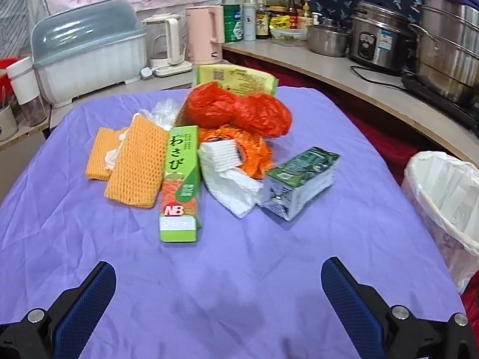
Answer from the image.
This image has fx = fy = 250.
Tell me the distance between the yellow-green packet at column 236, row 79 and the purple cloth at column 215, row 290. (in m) ~0.342 m
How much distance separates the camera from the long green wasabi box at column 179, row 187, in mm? ~286 mm
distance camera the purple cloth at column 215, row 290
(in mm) ~229 mm
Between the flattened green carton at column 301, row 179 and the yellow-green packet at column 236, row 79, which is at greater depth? the yellow-green packet
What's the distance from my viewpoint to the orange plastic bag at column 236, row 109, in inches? ~14.0 in
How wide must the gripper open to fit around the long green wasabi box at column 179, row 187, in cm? ~4.4 cm
